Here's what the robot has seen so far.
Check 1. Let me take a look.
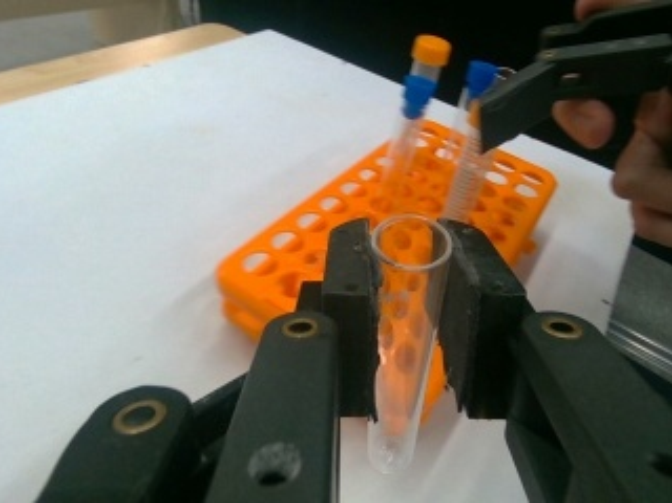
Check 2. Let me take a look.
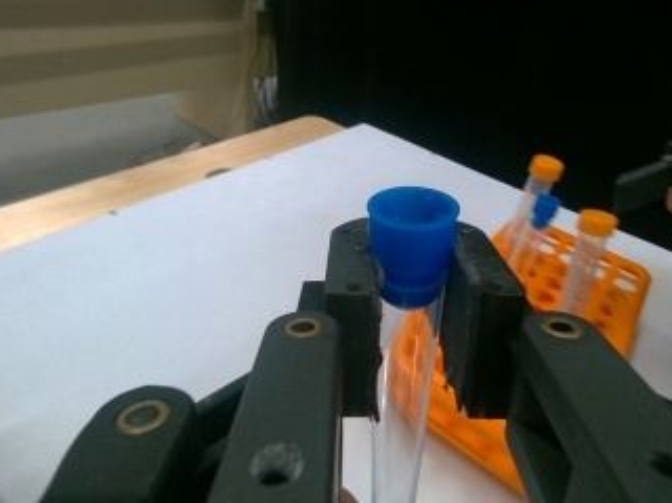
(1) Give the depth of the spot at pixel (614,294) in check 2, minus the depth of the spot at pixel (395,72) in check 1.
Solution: -0.855 metres
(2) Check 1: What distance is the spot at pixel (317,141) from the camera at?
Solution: 0.422 metres
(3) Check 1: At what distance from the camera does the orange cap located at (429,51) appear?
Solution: 0.273 metres
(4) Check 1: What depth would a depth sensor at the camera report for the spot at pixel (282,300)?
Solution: 0.219 metres
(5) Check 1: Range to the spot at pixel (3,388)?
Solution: 0.221 metres
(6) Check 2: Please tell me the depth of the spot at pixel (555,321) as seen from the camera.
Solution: 0.071 metres
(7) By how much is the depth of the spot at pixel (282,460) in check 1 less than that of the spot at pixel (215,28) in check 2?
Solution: 1.618 metres
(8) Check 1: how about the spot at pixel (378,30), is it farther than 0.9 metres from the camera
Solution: yes
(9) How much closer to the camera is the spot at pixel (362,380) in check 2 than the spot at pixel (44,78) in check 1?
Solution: 0.397 metres
